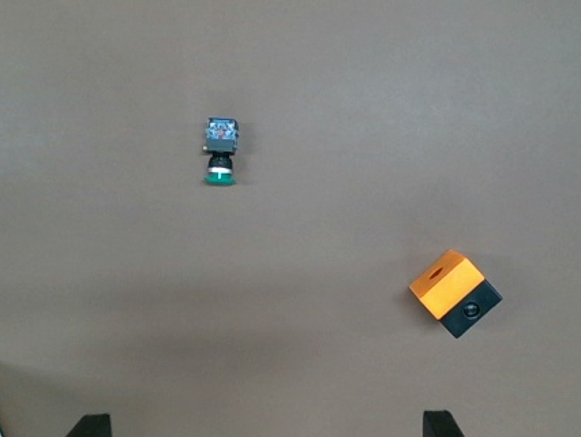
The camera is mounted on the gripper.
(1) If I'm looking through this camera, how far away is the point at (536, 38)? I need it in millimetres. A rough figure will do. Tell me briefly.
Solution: The depth of the point at (536, 38) is 635 millimeters.
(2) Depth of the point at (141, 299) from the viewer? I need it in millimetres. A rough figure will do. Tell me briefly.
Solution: In camera coordinates, the point at (141, 299) has a depth of 690 millimeters.
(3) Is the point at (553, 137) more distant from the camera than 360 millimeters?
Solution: Yes
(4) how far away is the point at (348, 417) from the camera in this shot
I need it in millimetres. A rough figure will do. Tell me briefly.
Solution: The point at (348, 417) has a depth from the camera of 689 millimeters.
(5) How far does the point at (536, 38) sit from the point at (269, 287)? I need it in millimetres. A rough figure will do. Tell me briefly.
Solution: The point at (269, 287) and the point at (536, 38) sit about 451 millimeters from each other.
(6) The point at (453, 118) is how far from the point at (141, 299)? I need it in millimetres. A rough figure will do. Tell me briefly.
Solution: Measured in 3D, the distance from the point at (141, 299) to the point at (453, 118) is 460 millimeters.
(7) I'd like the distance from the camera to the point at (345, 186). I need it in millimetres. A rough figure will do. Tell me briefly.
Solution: From the lens, the point at (345, 186) is about 664 millimeters away.
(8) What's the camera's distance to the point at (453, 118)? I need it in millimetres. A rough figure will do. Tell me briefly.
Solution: The z-distance from the camera to the point at (453, 118) is 649 millimeters.
